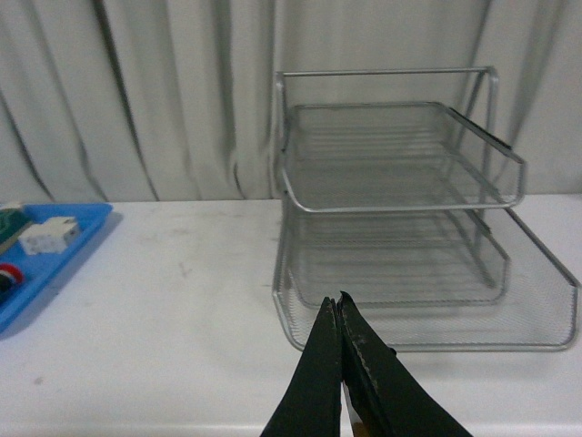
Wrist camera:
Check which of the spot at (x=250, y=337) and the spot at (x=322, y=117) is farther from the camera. The spot at (x=322, y=117)
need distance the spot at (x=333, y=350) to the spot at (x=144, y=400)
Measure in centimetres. 37.9 centimeters
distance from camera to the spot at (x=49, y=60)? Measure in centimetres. 58.0 centimeters
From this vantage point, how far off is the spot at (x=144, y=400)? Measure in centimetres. 37.8 centimeters
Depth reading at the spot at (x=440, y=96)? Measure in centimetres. 64.6 centimeters
